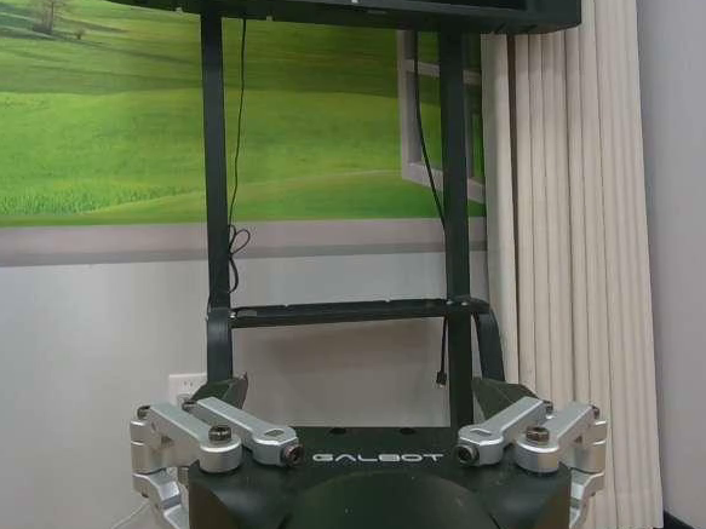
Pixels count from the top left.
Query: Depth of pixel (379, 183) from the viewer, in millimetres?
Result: About 1157 millimetres
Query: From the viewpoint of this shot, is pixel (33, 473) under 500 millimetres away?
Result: Nope
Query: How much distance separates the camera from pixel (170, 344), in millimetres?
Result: About 1062 millimetres
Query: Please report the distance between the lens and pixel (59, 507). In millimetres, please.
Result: About 1012 millimetres
